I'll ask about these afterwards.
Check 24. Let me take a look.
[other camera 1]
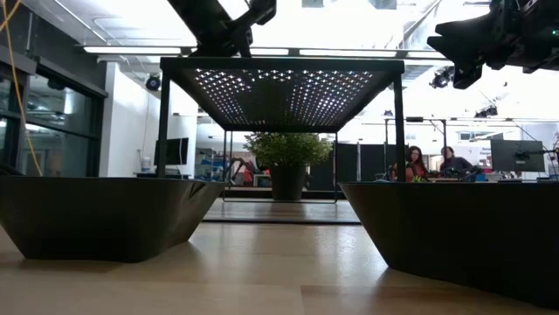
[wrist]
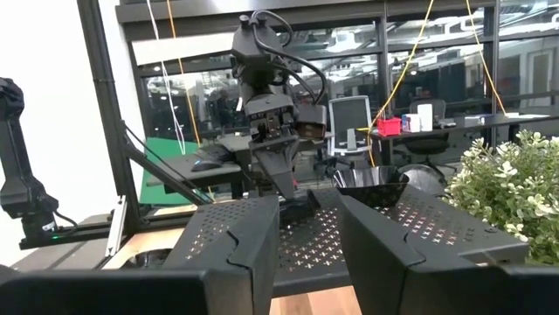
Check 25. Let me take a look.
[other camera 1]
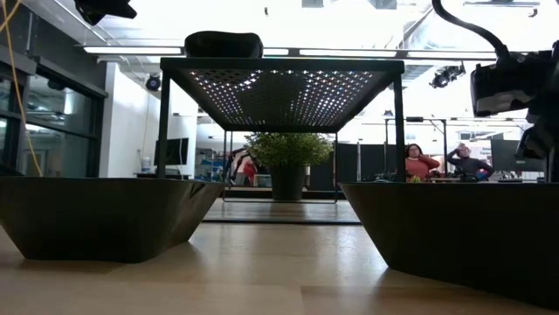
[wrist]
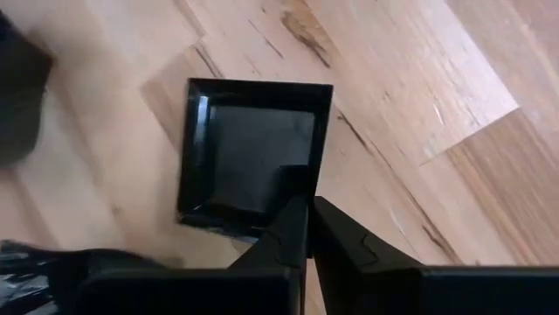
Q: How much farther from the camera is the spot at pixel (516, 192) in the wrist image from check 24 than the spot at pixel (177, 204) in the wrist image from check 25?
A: 0.16 m
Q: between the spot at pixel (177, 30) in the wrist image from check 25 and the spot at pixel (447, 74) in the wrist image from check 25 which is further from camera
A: The spot at pixel (177, 30) in the wrist image from check 25
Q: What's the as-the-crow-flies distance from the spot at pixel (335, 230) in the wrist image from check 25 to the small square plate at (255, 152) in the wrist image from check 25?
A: ~0.06 m
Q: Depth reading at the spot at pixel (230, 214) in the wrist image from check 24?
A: ~0.37 m
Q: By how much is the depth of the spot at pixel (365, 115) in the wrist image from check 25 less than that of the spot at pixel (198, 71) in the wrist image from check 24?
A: 3.38 m
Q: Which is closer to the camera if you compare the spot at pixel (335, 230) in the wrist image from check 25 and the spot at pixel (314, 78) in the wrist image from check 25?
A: The spot at pixel (335, 230) in the wrist image from check 25
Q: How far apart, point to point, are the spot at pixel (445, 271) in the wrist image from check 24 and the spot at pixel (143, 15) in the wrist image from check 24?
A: ~4.16 m
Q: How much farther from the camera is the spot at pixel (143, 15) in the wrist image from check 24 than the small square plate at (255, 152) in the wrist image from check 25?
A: 3.27 m
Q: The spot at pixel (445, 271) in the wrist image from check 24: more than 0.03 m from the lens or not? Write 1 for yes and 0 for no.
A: 1
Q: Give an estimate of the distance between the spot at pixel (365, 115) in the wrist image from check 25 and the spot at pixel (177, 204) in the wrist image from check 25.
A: ~0.10 m
